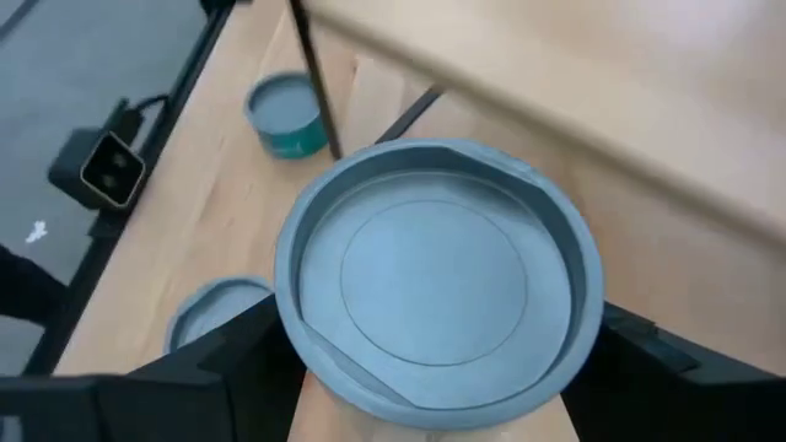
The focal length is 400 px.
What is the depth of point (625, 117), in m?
0.134
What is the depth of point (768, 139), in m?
0.127
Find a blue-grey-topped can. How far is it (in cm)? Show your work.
Location: (283, 108)
Edge pixels: (271, 76), (298, 157)
Apparent size = √((298 − 271)² + (157 − 76)²) = 85 px
Physical size ≈ 6.9 cm
Depth = focal length × physical size / apparent size = 400 × 6.9 / 85 = 32.5 cm
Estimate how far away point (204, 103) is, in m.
0.354
